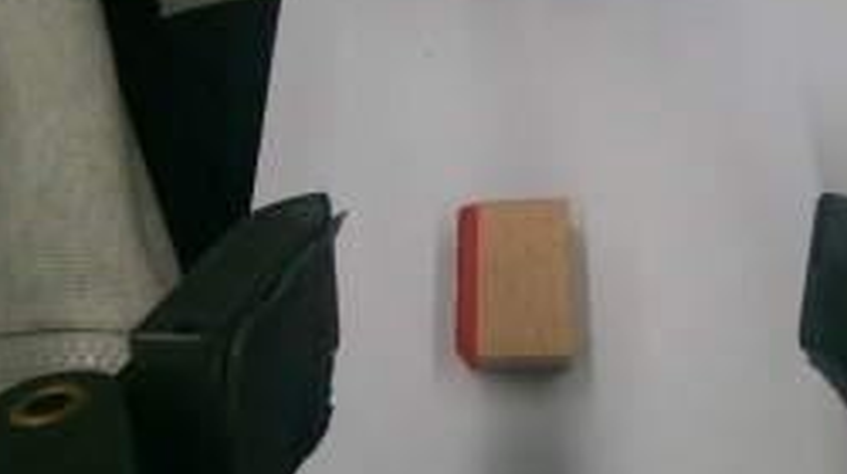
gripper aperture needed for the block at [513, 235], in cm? About 2.4 cm.
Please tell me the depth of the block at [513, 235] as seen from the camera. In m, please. 0.162 m.
